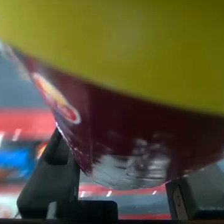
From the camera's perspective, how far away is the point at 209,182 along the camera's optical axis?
2.96 inches

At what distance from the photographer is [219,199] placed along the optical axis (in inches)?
2.77

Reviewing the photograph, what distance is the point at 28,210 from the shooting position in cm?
6.5

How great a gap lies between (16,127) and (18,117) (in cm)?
1.7

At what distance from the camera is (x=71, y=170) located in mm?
79

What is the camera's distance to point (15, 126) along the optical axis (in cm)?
27.7

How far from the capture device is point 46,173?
77 mm

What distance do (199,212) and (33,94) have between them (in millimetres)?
260

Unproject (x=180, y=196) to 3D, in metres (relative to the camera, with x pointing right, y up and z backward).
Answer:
(0.026, -0.033, -0.078)

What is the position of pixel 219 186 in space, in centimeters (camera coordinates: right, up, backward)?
(3.9, -2.7, -7.4)

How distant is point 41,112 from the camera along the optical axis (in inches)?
10.82

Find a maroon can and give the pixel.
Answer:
(139, 124)

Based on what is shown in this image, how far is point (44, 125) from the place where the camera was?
27.7 cm
